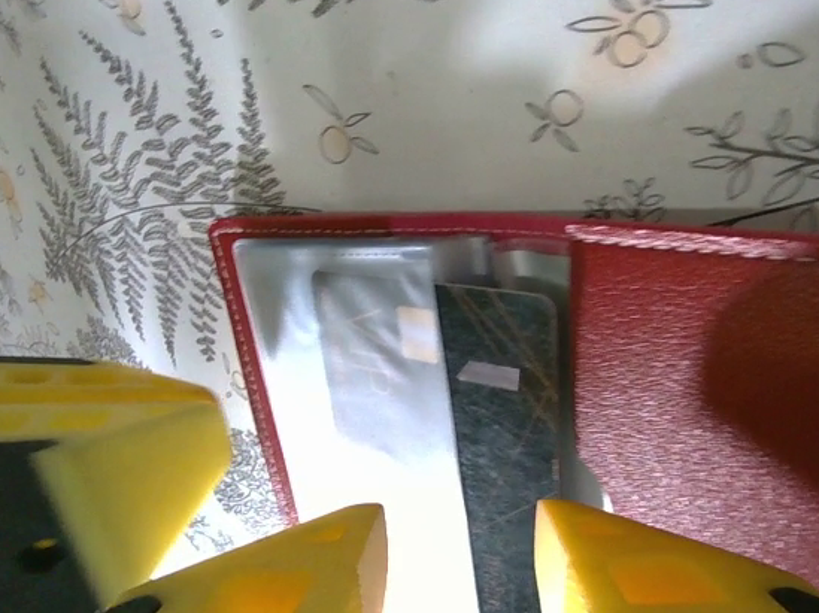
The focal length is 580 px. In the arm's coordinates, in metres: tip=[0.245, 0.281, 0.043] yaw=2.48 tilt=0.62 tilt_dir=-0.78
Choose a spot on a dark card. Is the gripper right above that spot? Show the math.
Dark card: at (497, 428)
Where the gripper would land: (529, 460)
Gap right in the image ≈ -0.007 m
Gap up in the image ≈ 0.004 m
Image right, in the arm's axes = (cos(yaw), sin(yaw)) = (cos(2.48), sin(2.48)) = (-0.789, 0.614)
Image up, in the arm's axes = (-sin(yaw), cos(yaw)) = (-0.614, -0.789)
Move = gap right * image right + gap up * image up = -0.007 * (-0.789, 0.614) + 0.004 * (-0.614, -0.789) = (0.003, -0.007) m
New position = tip + move = (0.245, 0.281) + (0.003, -0.007) = (0.248, 0.274) m
Length of the move = sqrt(0.003^2 + (-0.007)^2) = 0.008 m
Lined up (within 0.02 m)? 0.008 < 0.02, so yes
